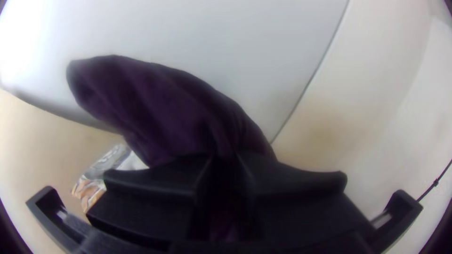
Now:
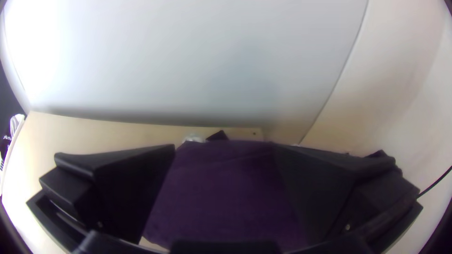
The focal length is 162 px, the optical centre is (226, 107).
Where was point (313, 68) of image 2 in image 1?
[264, 99]
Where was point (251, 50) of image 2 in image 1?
[200, 73]
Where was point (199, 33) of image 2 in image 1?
[152, 49]
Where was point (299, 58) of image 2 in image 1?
[249, 87]
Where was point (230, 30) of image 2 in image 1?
[181, 50]
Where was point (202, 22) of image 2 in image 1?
[156, 38]
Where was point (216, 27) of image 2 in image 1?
[168, 44]
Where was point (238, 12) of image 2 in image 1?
[192, 33]
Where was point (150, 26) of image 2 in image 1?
[111, 34]
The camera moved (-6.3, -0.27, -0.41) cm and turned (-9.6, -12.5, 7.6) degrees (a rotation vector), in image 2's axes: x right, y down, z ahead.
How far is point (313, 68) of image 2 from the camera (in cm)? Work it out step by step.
In image 1: (264, 99)
Lens distortion: too large to triangulate
Depth by eye: about 44.9 cm
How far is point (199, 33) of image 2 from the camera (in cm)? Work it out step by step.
In image 1: (152, 49)
Lens distortion: too large to triangulate
Depth by eye: about 36.9 cm
